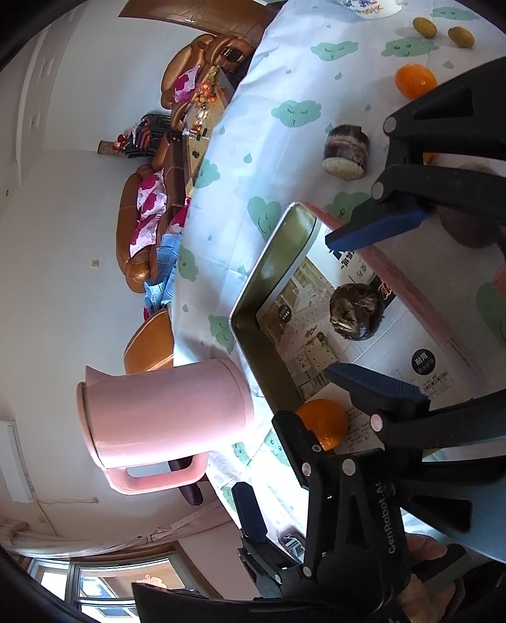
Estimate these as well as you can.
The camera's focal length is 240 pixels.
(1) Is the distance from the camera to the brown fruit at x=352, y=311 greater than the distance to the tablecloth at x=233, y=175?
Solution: no
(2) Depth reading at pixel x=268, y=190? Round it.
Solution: about 11 in
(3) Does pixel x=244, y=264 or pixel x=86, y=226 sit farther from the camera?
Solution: pixel x=86, y=226
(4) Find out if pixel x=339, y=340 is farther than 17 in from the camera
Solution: no
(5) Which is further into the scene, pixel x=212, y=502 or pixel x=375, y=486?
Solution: pixel x=212, y=502
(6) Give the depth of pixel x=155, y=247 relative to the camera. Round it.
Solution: about 79 in
